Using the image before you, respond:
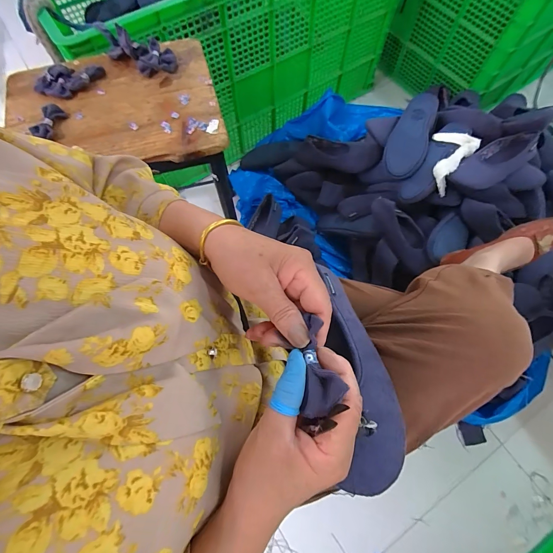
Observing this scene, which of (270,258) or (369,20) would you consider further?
(369,20)

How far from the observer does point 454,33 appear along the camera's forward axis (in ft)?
3.400

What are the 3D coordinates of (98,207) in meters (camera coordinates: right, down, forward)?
(-0.126, -0.049, 0.216)

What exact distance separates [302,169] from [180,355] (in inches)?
35.24

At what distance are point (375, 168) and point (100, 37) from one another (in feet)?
2.367

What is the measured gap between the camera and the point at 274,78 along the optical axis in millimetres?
973

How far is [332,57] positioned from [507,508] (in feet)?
4.673

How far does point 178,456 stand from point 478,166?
0.886 meters

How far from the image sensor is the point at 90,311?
0.619ft

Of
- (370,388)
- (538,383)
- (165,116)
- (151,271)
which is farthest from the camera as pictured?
(538,383)

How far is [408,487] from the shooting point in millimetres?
793

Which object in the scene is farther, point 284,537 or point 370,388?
point 284,537

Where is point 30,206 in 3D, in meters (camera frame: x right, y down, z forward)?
(-0.156, -0.045, 0.192)

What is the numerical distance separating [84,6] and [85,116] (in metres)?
0.876

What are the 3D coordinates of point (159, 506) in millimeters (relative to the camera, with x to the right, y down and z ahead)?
(-70, 138, 182)

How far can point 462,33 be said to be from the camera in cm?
101.9

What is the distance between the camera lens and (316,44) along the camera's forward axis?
0.962 m

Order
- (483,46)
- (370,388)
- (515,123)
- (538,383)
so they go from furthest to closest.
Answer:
(483,46)
(538,383)
(515,123)
(370,388)

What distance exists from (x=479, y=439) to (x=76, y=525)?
3.243 feet

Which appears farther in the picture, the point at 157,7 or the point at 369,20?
the point at 369,20

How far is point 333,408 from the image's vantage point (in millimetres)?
203

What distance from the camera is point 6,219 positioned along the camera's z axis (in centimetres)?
17.9

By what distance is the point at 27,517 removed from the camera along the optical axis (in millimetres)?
149
